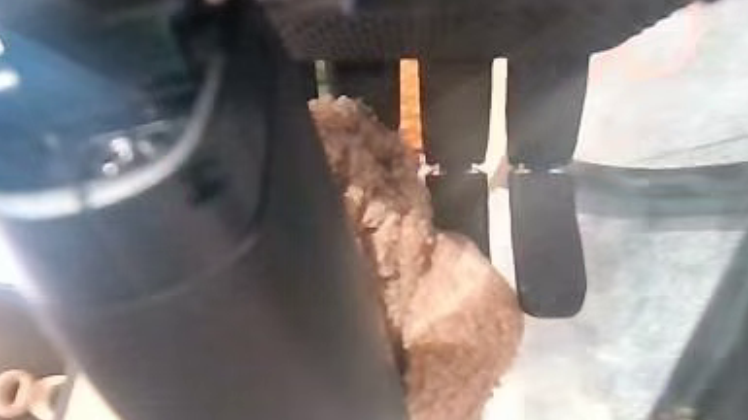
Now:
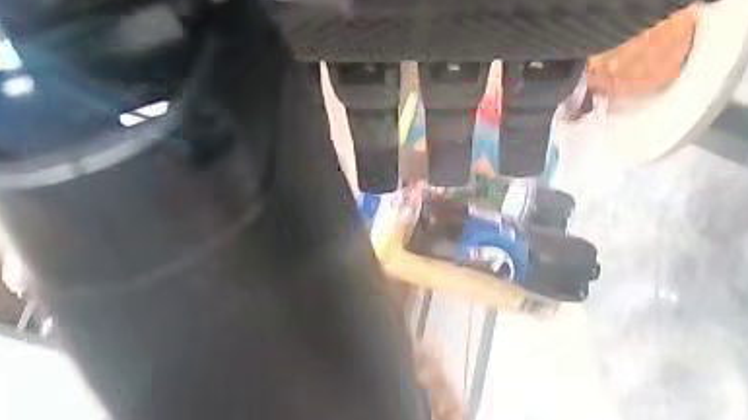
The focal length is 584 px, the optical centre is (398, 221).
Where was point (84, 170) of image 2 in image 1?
moved
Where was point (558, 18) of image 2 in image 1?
on the gripper
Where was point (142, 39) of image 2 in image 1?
moved
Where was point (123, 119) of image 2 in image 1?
moved
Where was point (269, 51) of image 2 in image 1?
on the gripper
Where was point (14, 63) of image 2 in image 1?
on the gripper
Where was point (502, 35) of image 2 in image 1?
on the gripper
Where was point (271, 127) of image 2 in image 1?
on the gripper
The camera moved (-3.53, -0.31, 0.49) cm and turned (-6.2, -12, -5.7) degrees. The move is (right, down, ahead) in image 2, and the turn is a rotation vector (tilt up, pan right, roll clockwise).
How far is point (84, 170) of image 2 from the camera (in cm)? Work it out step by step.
Same point in image 1: it moved, so can't triangulate
Estimated depth ≈ 5.3 cm
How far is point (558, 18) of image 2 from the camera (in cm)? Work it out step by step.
Same point in image 1: it moves with the camera, so can't triangulate
Estimated depth ≈ 6.6 cm
